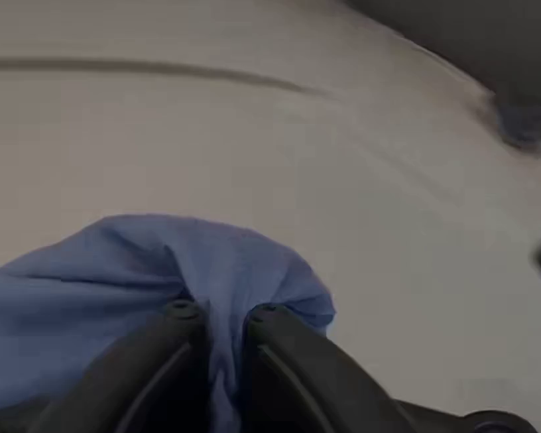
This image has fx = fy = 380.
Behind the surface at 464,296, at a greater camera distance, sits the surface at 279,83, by 7 inches.
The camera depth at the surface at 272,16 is 29 inches.
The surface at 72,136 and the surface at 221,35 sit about 15 inches from each other.
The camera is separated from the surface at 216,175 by 16 inches.
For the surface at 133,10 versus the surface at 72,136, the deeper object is the surface at 133,10.
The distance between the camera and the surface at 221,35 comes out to 24 inches.
